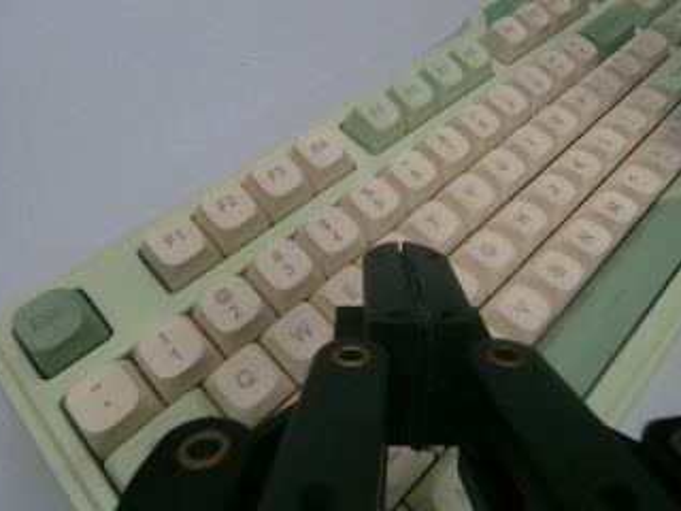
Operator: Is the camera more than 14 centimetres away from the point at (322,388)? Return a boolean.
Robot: False
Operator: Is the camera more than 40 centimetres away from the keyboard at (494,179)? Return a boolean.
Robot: False
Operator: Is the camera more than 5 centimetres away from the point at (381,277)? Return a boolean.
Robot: True
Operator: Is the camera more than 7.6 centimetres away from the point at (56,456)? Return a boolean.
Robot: True
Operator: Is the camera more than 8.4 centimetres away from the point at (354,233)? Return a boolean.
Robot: True
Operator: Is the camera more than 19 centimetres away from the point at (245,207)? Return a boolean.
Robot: False
